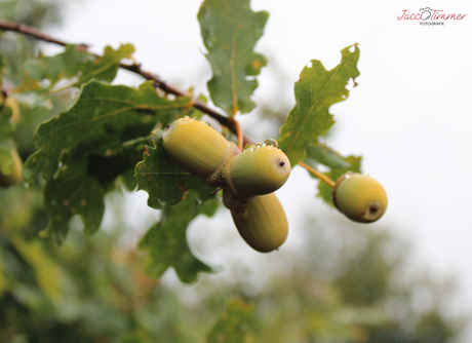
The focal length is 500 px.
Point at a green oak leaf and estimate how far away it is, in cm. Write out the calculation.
Location: (99, 125)
Edge pixels: (25, 164), (187, 99)
Apparent span = sqrt((187 - 25)^2 + (164 - 99)^2) = 175 px
Real span ≈ 6.6 cm
Distance from the camera = focal length * real span / apparent span = 500 * 6.6 / 175 = 18.9 cm
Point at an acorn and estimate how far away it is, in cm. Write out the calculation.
Location: (195, 146)
Edge pixels: (164, 129), (223, 161)
Apparent span = sqrt((223 - 164)^2 + (161 - 129)^2) = 67 px
Real span ≈ 2.0 cm
Distance from the camera = focal length * real span / apparent span = 500 * 2.0 / 67 = 14.9 cm
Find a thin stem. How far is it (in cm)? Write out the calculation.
Location: (318, 175)
Edge pixels: (299, 162), (335, 185)
Apparent span = sqrt((335 - 299)^2 + (185 - 162)^2) = 43 px
Real span ≈ 1.6 cm
Distance from the camera = focal length * real span / apparent span = 500 * 1.6 / 43 = 18.6 cm
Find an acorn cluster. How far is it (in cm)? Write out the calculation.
Location: (236, 178)
Edge pixels: (178, 119), (287, 229)
Apparent span = sqrt((287 - 178)^2 + (229 - 119)^2) = 155 px
Real span ≈ 4.6 cm
Distance from the camera = focal length * real span / apparent span = 500 * 4.6 / 155 = 14.8 cm
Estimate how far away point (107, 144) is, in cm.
20.1
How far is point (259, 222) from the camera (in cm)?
15.3
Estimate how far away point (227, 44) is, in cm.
20.2
